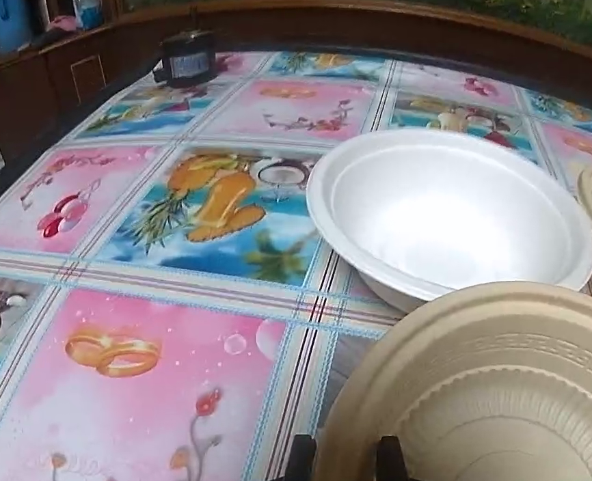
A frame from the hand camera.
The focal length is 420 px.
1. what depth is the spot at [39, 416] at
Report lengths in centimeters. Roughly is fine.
15
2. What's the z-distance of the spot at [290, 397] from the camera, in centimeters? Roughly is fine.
15
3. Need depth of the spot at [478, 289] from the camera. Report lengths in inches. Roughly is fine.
5
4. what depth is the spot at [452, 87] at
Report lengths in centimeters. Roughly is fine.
41
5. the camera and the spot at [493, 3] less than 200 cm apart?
yes
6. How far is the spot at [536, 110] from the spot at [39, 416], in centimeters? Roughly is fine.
49
